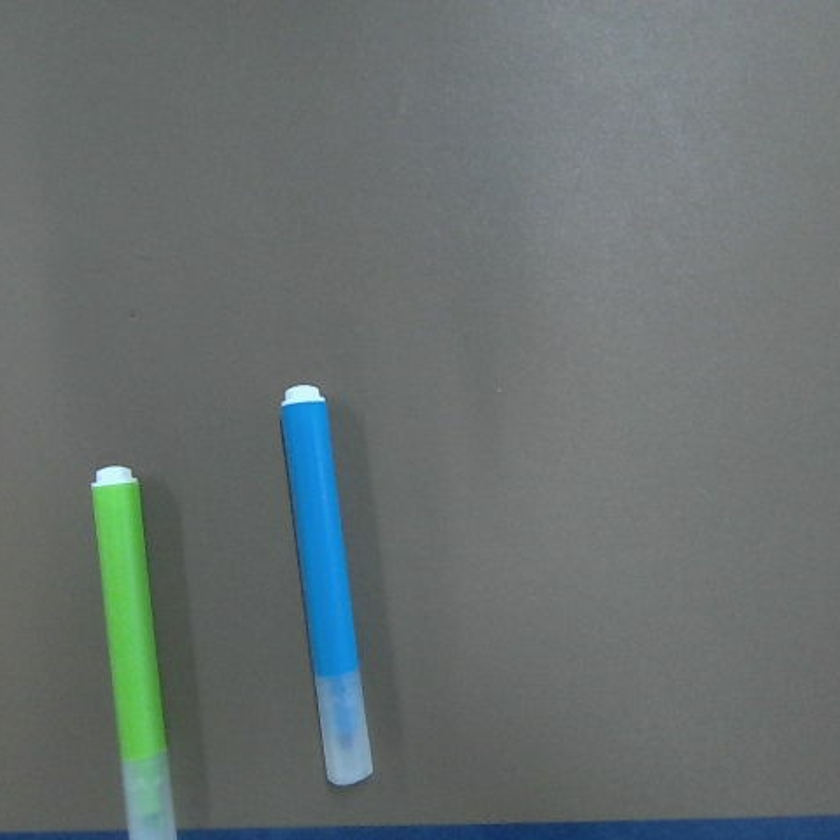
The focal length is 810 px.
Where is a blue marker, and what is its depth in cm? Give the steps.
Pixel: (307, 436)
Edge pixels: (300, 385), (350, 782)
Span in pixels = √((350 - 300)² + (782 - 385)²) = 400 px
Physical span ≈ 13.5 cm
Depth = focal length · physical span / span in pixels = 810 · 13.5 / 400 = 27.3 cm
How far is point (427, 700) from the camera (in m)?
0.28
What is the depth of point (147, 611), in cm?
27.9
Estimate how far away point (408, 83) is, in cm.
29.6
